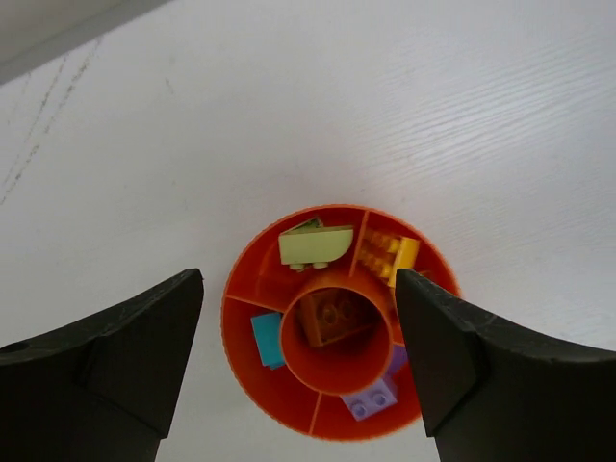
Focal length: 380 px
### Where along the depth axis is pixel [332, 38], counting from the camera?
307 mm.

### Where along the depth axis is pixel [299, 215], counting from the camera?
231 mm.

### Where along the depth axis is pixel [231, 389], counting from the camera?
346 mm.

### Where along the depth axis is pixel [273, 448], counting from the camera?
344 mm.

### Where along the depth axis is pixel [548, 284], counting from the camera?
299 mm.

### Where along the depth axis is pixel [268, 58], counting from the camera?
316 mm.

